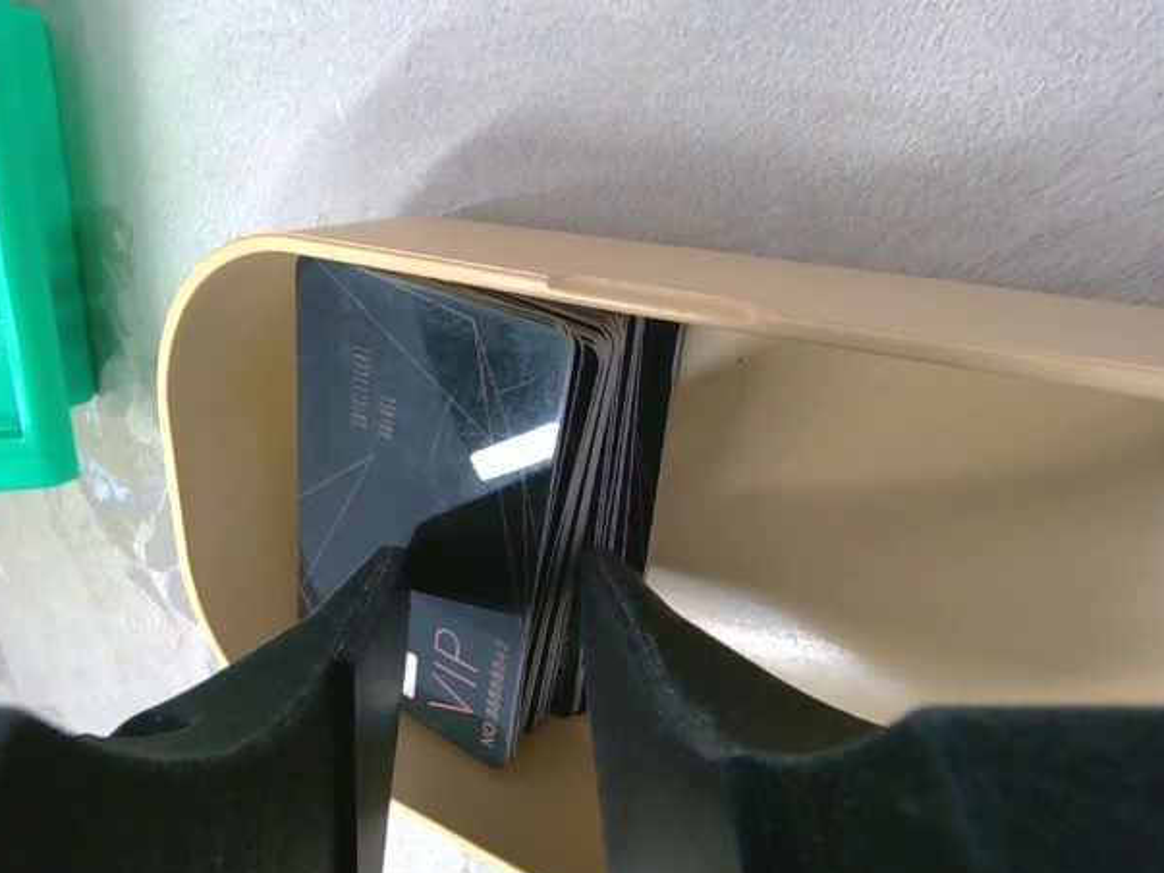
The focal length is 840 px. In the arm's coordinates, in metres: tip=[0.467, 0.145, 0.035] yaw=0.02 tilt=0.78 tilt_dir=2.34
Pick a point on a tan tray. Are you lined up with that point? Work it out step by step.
Tan tray: pixel (985, 481)
Spot straight below the gripper: (495, 563)
Offset right in the image ≈ 0.072 m
Offset up in the image ≈ 0.025 m
Image right, in the arm's axes = (cos(yaw), sin(yaw)) = (cos(0.02), sin(0.02)) = (1.000, 0.020)
Image up, in the arm's axes = (-sin(yaw), cos(yaw)) = (-0.020, 1.000)
Move = offset right · image right + offset up · image up = 0.072 · (1.000, 0.020) + 0.025 · (-0.020, 1.000) = (0.071, 0.026) m
Goal = tip + move = (0.467, 0.145) + (0.071, 0.026) = (0.538, 0.171) m
Length of the move = √(0.071² + 0.026²) = 0.076 m
Lined up (within 0.02 m)? 0.076 ≥ 0.02, so no
